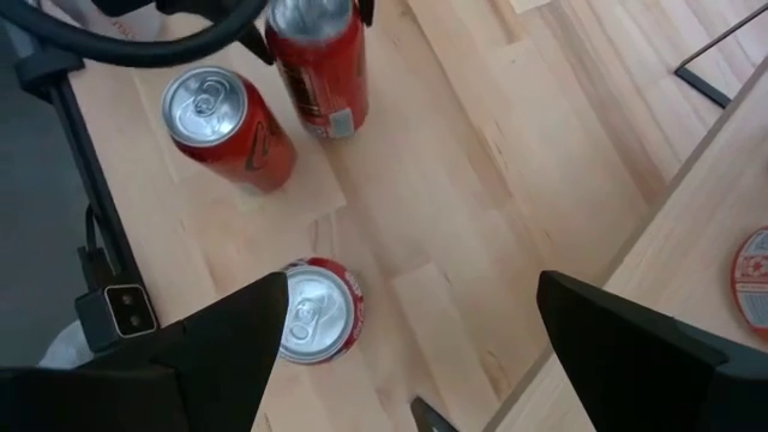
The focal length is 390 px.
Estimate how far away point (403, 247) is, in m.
0.351
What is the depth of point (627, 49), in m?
0.380
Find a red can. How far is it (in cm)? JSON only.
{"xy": [316, 35], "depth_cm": 23.6}
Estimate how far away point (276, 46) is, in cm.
24.3
